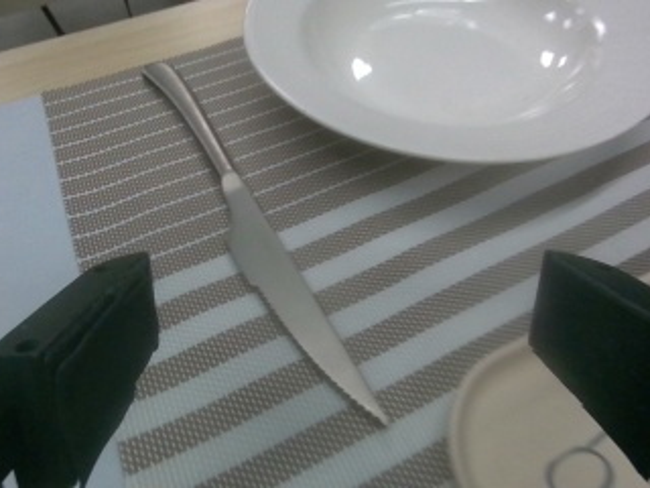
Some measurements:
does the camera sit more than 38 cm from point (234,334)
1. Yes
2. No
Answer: 2. No
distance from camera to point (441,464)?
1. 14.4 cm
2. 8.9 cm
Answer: 1. 14.4 cm
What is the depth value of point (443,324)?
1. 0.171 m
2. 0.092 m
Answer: 1. 0.171 m
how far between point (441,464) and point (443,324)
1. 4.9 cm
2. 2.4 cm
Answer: 1. 4.9 cm
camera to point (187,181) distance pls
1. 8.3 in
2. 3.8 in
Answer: 1. 8.3 in
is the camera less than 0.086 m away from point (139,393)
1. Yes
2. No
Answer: 2. No
